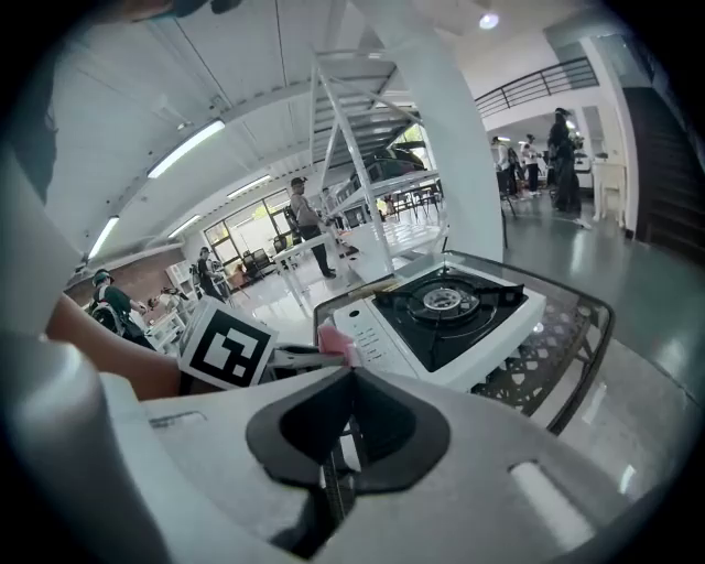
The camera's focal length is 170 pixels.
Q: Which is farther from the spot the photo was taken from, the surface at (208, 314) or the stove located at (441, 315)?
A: the stove located at (441, 315)
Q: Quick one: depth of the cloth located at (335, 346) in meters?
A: 0.227 meters
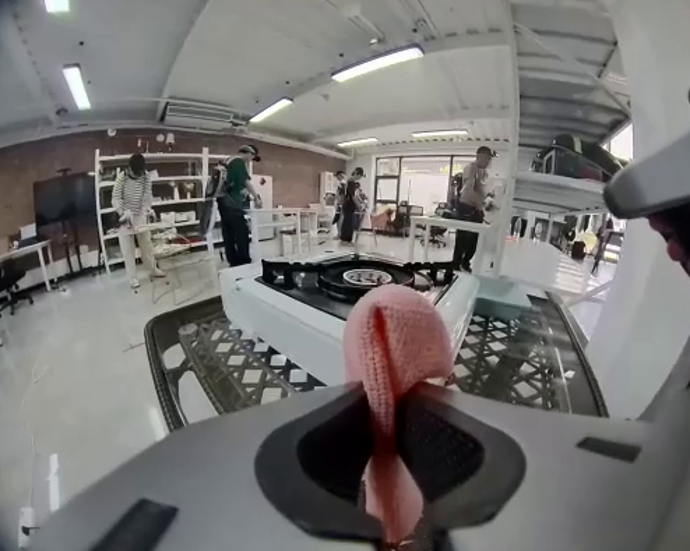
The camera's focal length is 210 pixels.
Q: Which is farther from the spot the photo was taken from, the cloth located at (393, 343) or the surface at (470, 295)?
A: the surface at (470, 295)
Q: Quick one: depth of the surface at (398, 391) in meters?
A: 0.086 meters
